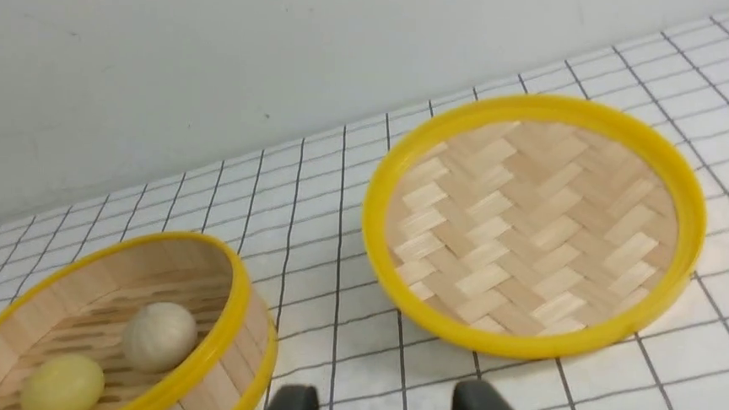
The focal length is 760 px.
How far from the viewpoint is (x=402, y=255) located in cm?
53.1

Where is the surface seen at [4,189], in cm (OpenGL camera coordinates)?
(-43.2, 1.9, -91.8)

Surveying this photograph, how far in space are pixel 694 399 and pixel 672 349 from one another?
40mm

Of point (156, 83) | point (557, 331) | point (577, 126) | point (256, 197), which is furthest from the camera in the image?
point (156, 83)

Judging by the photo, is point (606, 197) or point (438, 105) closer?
point (606, 197)

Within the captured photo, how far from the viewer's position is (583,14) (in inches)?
31.11

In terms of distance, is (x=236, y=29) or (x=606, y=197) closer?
(x=606, y=197)

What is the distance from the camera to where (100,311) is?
626 millimetres

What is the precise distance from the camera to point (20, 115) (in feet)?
2.84

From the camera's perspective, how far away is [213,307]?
57.9 cm

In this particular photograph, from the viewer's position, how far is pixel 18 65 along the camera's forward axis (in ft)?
2.73

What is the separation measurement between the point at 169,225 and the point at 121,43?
0.661 feet

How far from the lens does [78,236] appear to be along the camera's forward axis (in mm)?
838

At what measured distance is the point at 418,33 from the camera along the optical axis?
803 millimetres

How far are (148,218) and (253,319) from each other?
33.4cm

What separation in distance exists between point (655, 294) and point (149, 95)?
58.9cm

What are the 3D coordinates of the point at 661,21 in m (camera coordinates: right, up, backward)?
(0.300, 0.185, -0.793)

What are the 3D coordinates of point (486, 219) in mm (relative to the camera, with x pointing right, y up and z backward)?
(88, -11, -553)

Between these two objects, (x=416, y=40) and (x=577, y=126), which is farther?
(x=416, y=40)

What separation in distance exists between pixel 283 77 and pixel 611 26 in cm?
34.3

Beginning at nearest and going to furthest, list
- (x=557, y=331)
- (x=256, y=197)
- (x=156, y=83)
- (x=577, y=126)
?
(x=557, y=331) < (x=577, y=126) < (x=256, y=197) < (x=156, y=83)

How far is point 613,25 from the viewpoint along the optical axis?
0.80m

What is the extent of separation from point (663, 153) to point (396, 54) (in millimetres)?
350
